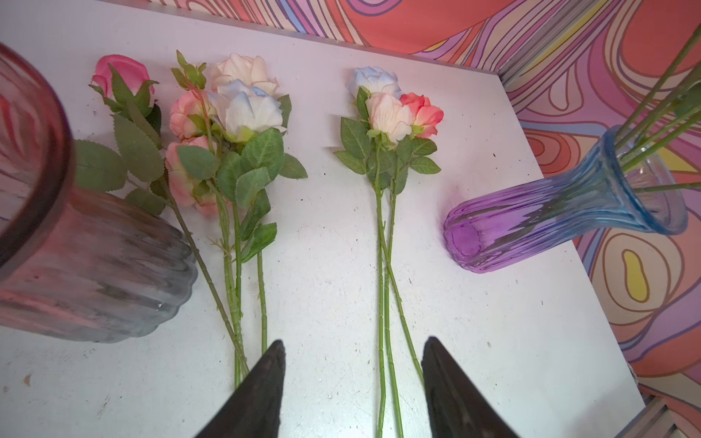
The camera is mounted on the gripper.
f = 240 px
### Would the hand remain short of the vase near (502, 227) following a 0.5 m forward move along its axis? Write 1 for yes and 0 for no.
0

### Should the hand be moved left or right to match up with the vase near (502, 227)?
right

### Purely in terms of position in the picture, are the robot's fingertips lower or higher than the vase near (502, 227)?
lower

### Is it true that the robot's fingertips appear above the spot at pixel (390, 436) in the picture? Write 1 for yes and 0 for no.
1

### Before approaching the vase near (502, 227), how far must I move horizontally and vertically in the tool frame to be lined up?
right 0.194 m / down 0.065 m

